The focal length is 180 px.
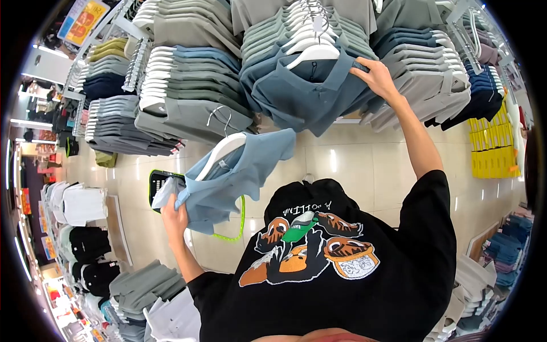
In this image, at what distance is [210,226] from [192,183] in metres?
0.280

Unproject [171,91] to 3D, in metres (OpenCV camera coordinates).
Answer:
(-0.312, -0.248, 0.445)

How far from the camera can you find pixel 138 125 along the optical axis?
56.1cm

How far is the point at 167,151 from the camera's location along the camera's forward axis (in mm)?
1116

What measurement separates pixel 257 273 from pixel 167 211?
0.839 feet

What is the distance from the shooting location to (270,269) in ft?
0.891

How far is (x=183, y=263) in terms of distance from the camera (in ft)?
1.259

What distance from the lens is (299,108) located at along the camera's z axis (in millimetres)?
614

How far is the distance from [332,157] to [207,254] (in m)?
1.508

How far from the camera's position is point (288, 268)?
0.808ft

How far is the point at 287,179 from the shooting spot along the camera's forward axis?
4.762ft

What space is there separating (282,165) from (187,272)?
49.86 inches

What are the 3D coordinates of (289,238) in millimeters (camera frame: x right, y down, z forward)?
(39, 142, 349)

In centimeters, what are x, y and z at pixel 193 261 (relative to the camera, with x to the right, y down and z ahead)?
(-22.2, 25.7, 41.4)

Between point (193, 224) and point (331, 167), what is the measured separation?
1.187m

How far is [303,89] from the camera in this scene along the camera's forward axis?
0.455 m

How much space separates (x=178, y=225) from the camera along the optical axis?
0.382 m
